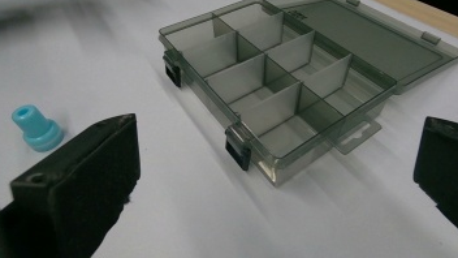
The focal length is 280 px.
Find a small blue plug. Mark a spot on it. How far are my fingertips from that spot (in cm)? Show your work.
Where the fingertips would meet: at (270, 118), depth ≈ 11.2 cm
Small blue plug: at (42, 132), depth ≈ 23.3 cm
Ahead = object depth − fingertip depth = 23.3 − 11.2 = 12.1 cm
Right of the fingertips ≈ -18.0 cm
Down from the fingertips ≈ 1.9 cm
Total distance = √(ahead² + right² + down²) = √(12.1² + (-18.0)² + 1.9²) = 21.8 cm
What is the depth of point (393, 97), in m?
0.278
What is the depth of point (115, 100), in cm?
28.2
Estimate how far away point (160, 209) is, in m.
0.203
